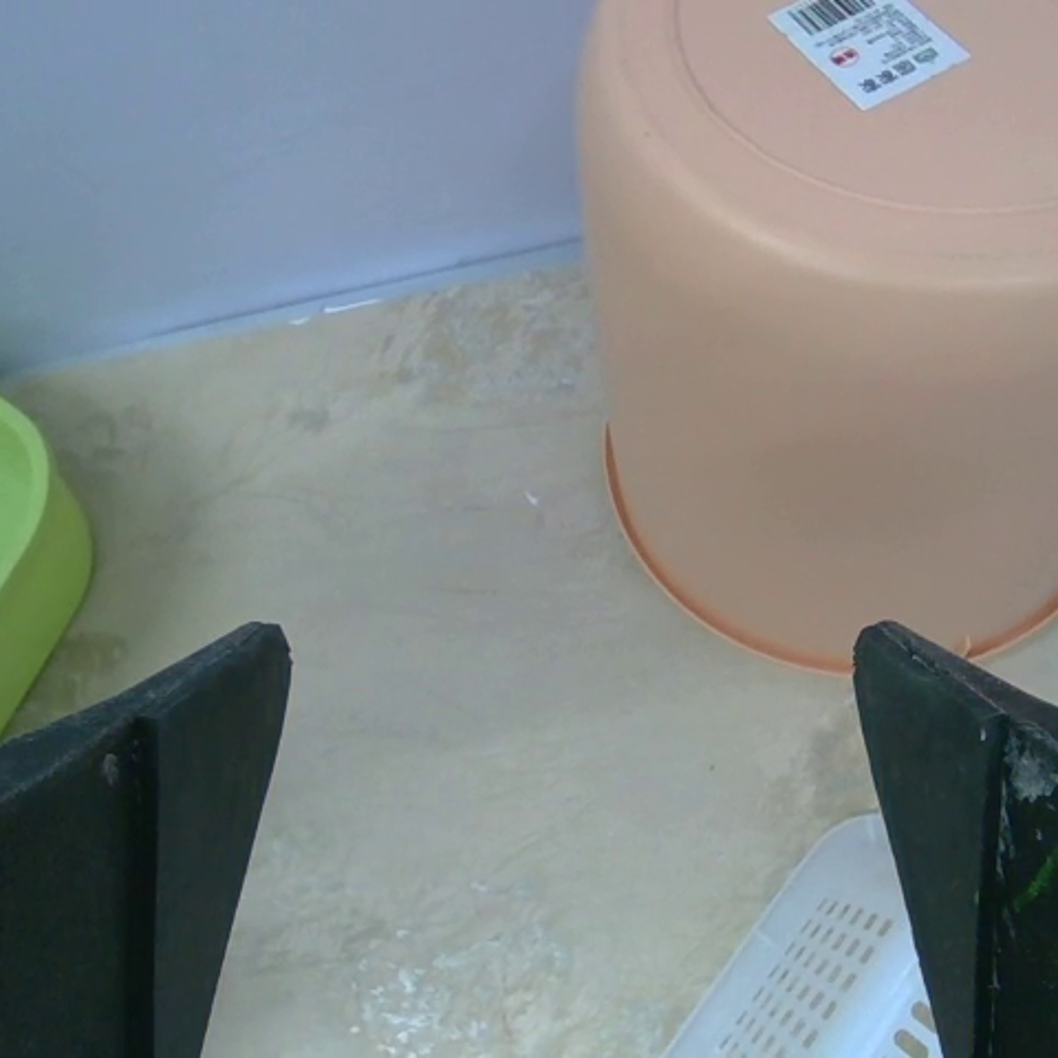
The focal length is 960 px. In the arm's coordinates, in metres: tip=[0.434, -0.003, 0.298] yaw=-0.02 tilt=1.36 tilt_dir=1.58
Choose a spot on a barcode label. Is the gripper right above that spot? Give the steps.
Barcode label: pixel (895, 49)
Spot straight below the gripper: (679, 876)
Offset right in the image ≈ 0.079 m
Offset up in the image ≈ 0.165 m
Image right, in the arm's axes = (cos(yaw), sin(yaw)) = (cos(-0.02), sin(-0.02)) = (1.000, -0.020)
Image up, in the arm's axes = (-sin(yaw), cos(yaw)) = (0.020, 1.000)
Move = offset right × image right + offset up × image up = 0.079 × (1.000, -0.020) + 0.165 × (0.020, 1.000) = (0.082, 0.163) m
New position = tip + move = (0.434, -0.003) + (0.082, 0.163) = (0.516, 0.160) m
Distance to move = √(0.082² + 0.163²) = 0.182 m
Lined up (within 0.02 m)? 0.182 ≥ 0.02, so no
